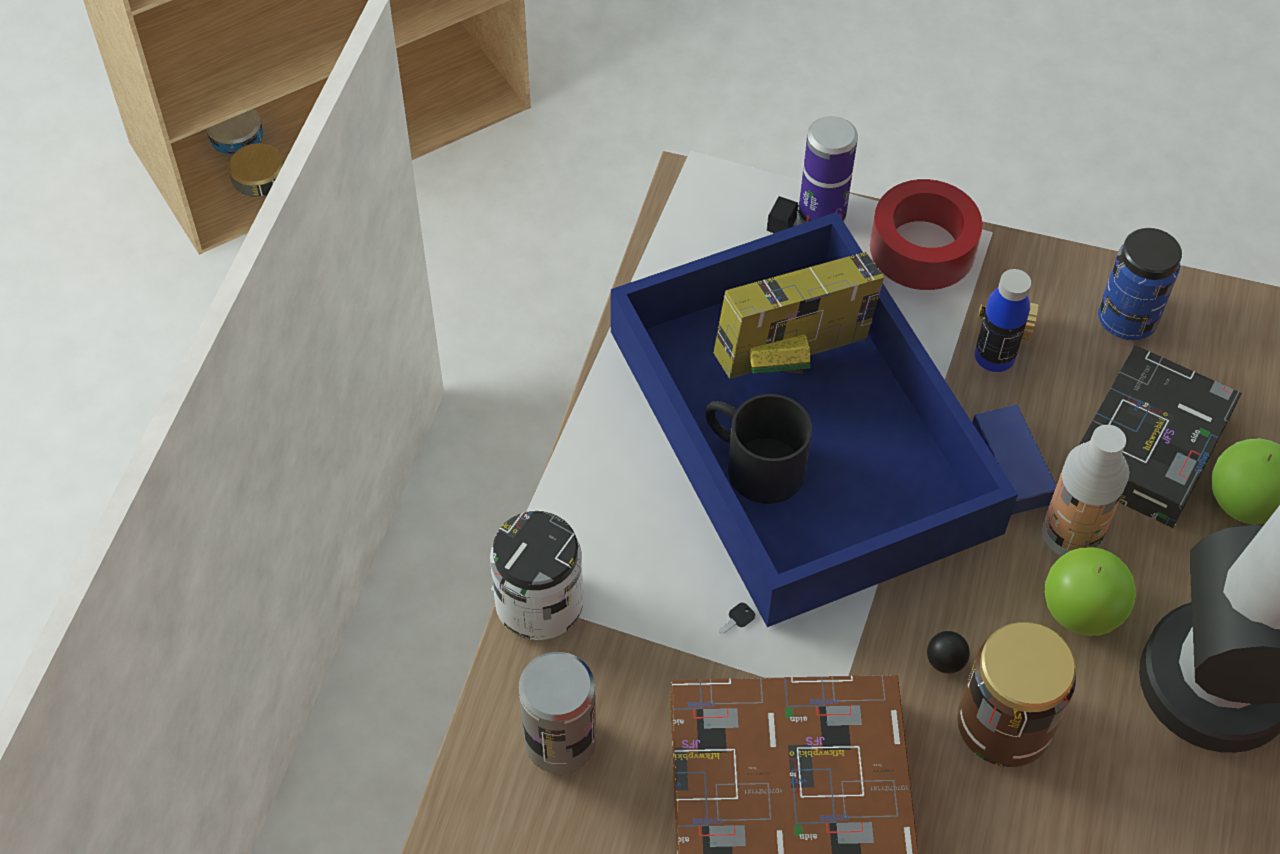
Prompt: what is distance of the can at (x=827, y=168) to the camera
Use a full sentence.
Response: By my estimate, the can at (x=827, y=168) is 1.98 m from the camera.

Prompt: How far is it from the bottle at (x=1087, y=492) over to the can at (x=827, y=168)? Use a full sentence.
Response: The bottle at (x=1087, y=492) and the can at (x=827, y=168) sit about 0.46 m from each other.

Prompt: Guess how far the spot at (x=549, y=603) is from the lens. Use a full sentence.
Response: Seen from the camera, the spot at (x=549, y=603) lies at a depth of 1.73 m.

Prompt: What's the straight distance from the mug at (x=765, y=438) over to the spot at (x=1105, y=474)? Use a full sentence.
Response: The Euclidean distance from the mug at (x=765, y=438) to the spot at (x=1105, y=474) measures 0.35 m.

